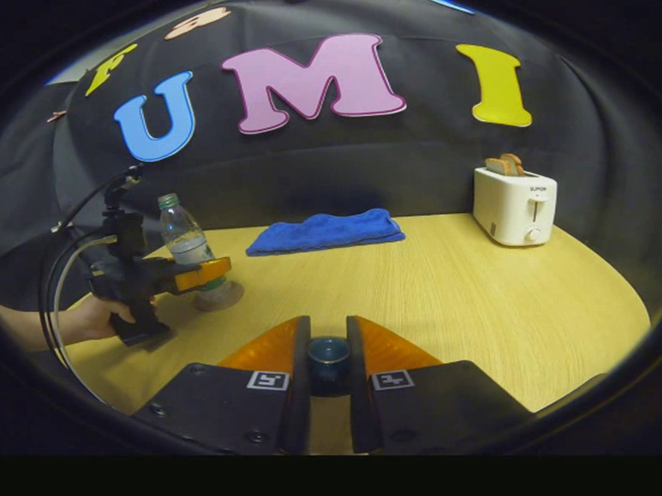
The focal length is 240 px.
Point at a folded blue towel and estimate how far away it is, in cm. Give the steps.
Pixel: (326, 231)
Edges: (255, 239), (396, 223)
Size in the image = √((396 − 255)² + (239 − 223)²) = 142 px
Physical size ≈ 33.9 cm
Depth = focal length × physical size / size in the image = 240 × 33.9 / 142 = 57.3 cm
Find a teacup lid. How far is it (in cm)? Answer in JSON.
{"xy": [328, 352], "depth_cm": 10.4}
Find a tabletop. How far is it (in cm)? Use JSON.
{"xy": [445, 294], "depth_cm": 30.1}
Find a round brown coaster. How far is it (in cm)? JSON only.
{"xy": [221, 298], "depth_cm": 36.5}
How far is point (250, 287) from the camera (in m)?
0.40
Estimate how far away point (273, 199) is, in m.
0.61
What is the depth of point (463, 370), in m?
0.07
